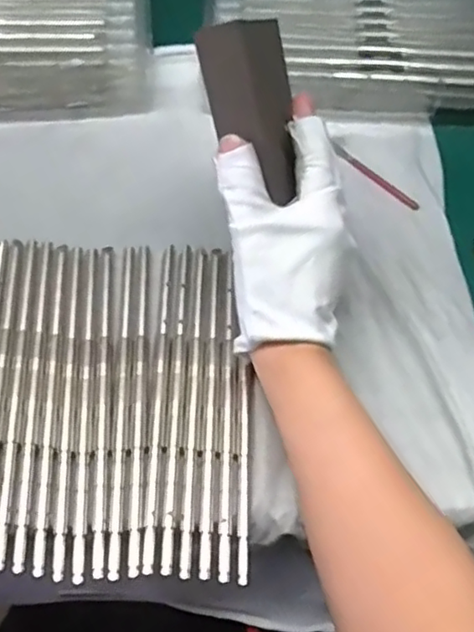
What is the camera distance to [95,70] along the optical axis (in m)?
0.49

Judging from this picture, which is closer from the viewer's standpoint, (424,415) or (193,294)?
(424,415)

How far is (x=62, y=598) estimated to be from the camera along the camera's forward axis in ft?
1.35

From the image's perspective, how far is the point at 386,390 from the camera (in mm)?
384

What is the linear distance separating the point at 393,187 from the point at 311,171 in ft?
0.46

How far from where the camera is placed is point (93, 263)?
43.7 cm

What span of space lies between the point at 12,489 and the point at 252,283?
0.17 metres

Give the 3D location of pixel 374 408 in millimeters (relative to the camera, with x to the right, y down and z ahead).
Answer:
(83, 56, 382)

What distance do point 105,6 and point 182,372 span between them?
0.31 metres

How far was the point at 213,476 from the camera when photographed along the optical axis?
35.4cm

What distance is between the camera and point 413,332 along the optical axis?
0.40 metres

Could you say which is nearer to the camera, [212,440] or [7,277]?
[212,440]

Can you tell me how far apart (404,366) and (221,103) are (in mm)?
185

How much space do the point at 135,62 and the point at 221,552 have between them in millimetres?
360

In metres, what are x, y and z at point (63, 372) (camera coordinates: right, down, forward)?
(-0.104, 0.034, 0.388)

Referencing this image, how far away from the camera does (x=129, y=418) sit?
1.223 feet

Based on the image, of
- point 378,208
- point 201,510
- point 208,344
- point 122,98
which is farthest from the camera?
point 122,98

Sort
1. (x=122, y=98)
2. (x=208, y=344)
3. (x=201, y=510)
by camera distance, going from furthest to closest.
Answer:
(x=122, y=98) → (x=208, y=344) → (x=201, y=510)

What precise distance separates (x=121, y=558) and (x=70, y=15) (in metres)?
0.41

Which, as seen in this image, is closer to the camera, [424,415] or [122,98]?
[424,415]

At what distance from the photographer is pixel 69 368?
38.9cm

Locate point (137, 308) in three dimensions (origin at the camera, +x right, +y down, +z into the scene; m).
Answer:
(-0.063, -0.004, 0.413)

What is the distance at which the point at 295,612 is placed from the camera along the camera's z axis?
1.355ft
